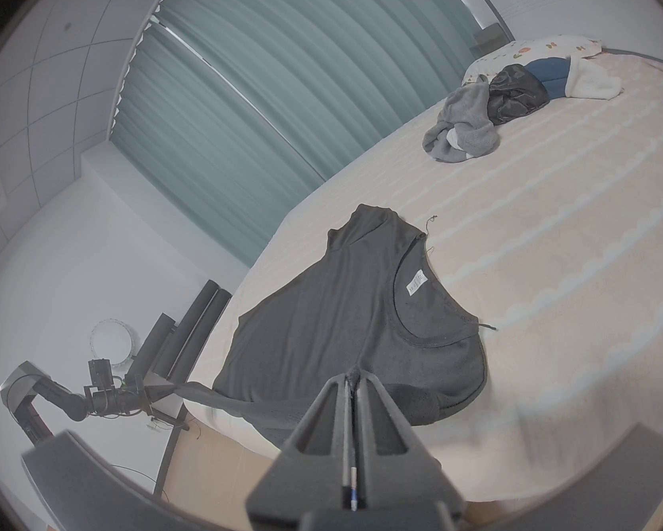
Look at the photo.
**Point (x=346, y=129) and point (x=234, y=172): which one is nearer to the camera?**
point (x=346, y=129)

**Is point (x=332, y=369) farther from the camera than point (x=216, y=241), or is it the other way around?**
point (x=216, y=241)

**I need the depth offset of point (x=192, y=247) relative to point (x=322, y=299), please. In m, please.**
1.78 meters

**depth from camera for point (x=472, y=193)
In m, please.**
0.27 meters

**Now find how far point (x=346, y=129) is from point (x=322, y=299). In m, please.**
1.48 meters

